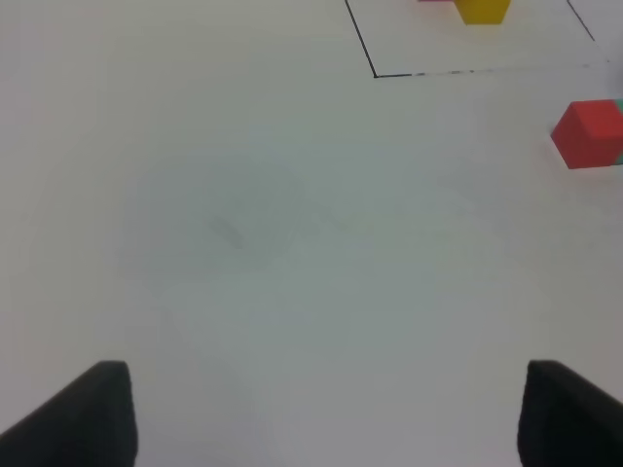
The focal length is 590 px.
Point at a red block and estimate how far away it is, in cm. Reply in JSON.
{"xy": [587, 135], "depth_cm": 47.2}
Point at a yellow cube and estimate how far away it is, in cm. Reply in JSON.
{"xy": [479, 14], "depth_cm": 58.4}
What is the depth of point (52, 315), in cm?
37.3
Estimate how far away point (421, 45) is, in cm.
56.1
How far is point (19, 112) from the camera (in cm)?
46.8
